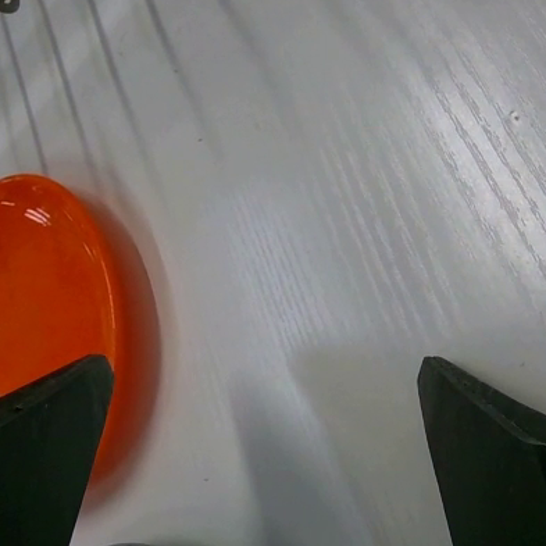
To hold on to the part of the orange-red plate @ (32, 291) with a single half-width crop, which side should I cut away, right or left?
Right.
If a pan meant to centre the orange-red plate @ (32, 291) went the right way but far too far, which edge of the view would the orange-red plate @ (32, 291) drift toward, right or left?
Right.
